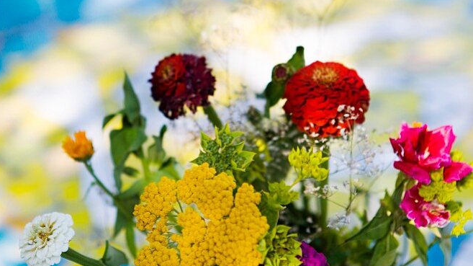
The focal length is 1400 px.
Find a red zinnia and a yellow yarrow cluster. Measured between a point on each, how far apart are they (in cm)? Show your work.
Red zinnia: at (325, 99), depth ≈ 97.4 cm
Yellow yarrow cluster: at (197, 237), depth ≈ 92.2 cm
Gap across the image ≈ 12.6 cm
Depth gap = 97.4 - 92.2 = 5.2 cm
Straight-line distance = √(gap across the image² + depth gap²) = √(12.6² + 5.2²) = 13.6 cm
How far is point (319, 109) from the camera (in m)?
0.973
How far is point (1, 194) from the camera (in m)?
1.472
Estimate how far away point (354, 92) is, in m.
0.977
